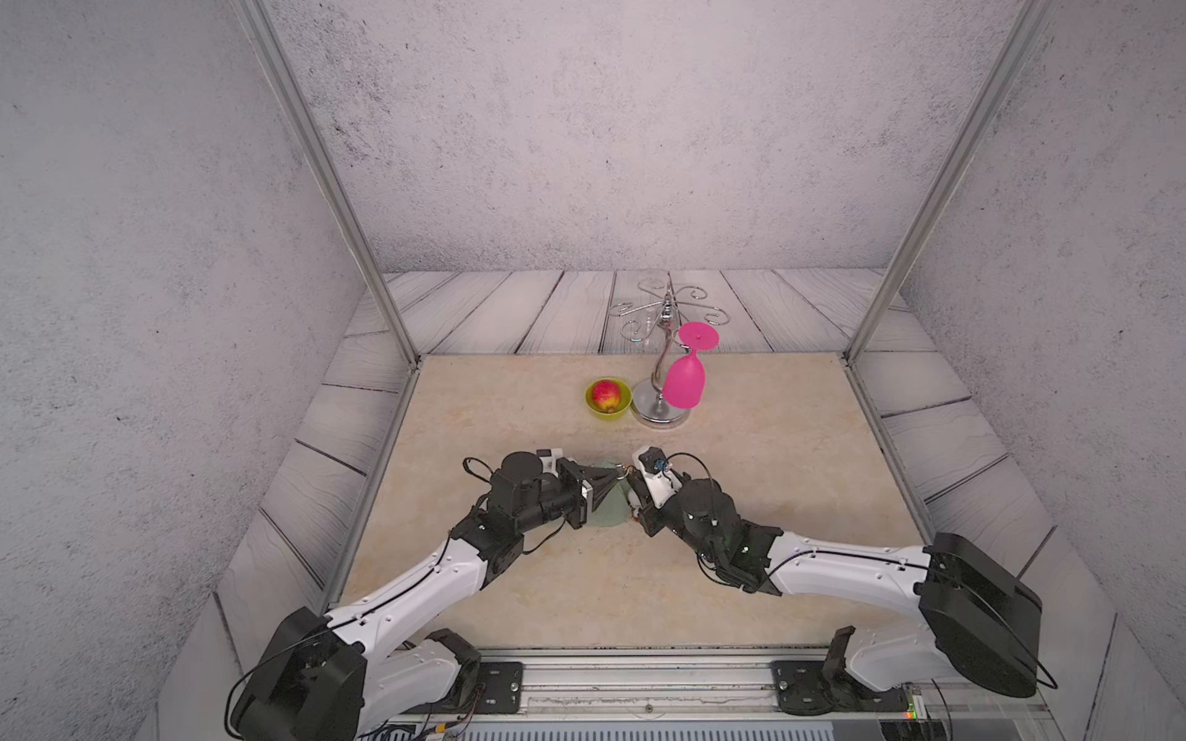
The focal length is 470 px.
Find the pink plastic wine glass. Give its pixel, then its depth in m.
(685, 378), 0.911 m
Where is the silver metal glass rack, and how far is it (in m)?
(666, 303), 0.906 m
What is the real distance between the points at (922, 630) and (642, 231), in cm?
82.6
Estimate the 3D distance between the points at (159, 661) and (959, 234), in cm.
141.5
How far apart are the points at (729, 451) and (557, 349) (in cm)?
52.3
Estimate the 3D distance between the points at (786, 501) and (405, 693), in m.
0.745
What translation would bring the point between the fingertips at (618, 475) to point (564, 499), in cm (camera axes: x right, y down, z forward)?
-8.2, 2.1, -8.1
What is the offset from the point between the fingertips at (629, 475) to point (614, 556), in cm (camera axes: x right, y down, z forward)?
-2.4, 17.0, 8.6
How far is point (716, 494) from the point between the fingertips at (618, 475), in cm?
20.8
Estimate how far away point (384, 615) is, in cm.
46.6
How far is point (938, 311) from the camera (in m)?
0.957
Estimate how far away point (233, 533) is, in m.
0.679
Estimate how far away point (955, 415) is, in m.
0.915
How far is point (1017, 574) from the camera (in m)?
0.780
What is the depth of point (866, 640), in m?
0.618
